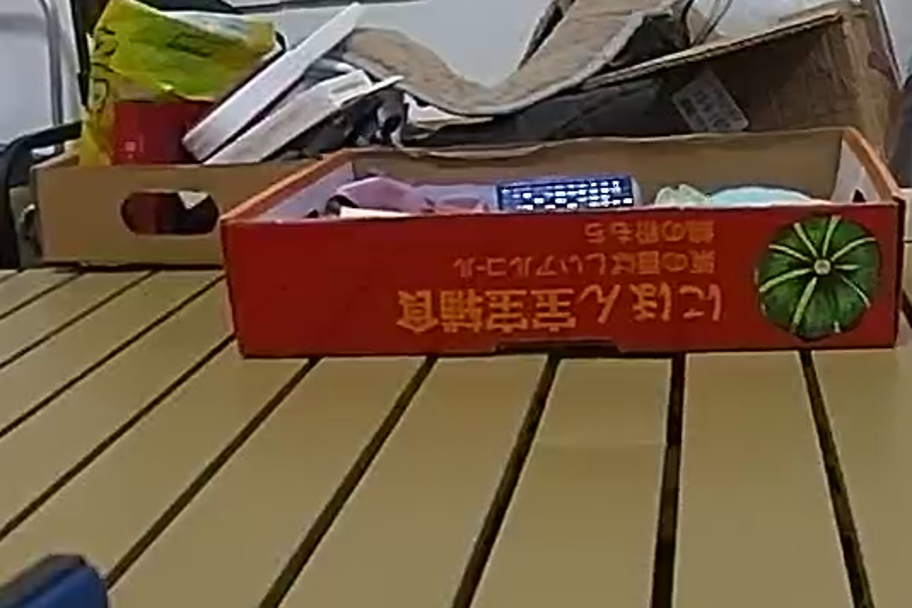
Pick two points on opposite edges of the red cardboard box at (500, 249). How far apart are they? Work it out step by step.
True span ≈ 32.6 cm
Opposite edges: (222, 259), (901, 236)
Apparent span = √((901 − 222)² + (259 − 236)²) = 679 px
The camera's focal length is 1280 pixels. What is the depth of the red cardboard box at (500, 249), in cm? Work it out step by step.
Distance from the camera = focal length × true span ÷ apparent span = 1280 × 32.6 ÷ 679 = 61.5 cm
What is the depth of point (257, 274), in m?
0.618
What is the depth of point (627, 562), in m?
0.395
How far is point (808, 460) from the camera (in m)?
0.462
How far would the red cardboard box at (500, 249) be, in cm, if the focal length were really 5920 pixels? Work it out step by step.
Distance from the camera = focal length × true span ÷ apparent span = 5920 × 32.6 ÷ 679 = 284.2 cm
